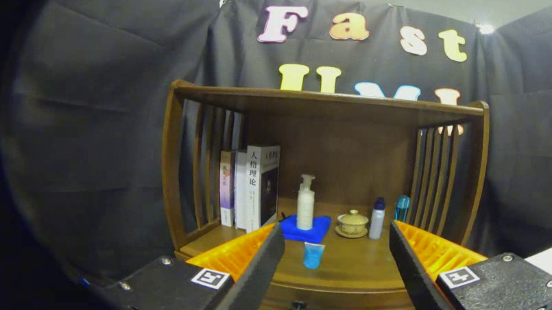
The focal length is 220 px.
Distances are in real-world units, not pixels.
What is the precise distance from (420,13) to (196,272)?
1.601 m

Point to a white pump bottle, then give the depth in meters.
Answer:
(305, 203), 0.574 meters

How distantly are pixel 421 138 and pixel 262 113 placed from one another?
476 millimetres

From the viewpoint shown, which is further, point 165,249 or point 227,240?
point 165,249

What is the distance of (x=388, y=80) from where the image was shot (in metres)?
0.960

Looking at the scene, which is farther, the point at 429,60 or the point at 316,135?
the point at 429,60

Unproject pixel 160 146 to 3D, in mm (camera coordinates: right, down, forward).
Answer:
(-587, -27, 1025)

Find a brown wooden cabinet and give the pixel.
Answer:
[329,299]

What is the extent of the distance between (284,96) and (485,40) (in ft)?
4.744

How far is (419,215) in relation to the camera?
48.0 centimetres

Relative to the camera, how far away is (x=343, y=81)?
1022mm

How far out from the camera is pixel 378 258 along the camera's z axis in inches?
16.68

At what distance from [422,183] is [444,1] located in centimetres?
268.7

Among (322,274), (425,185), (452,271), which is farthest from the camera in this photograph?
(425,185)

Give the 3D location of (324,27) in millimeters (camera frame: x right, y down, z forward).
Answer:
(230, -823, 1056)

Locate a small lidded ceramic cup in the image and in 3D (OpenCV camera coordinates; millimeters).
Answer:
[352,222], at (185, 205, 529)

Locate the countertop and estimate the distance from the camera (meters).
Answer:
(356, 265), 0.408 meters

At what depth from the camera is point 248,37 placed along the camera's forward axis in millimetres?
1143

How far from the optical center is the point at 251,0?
3.825 feet

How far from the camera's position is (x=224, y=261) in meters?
0.106

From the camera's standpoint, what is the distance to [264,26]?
1.150 metres
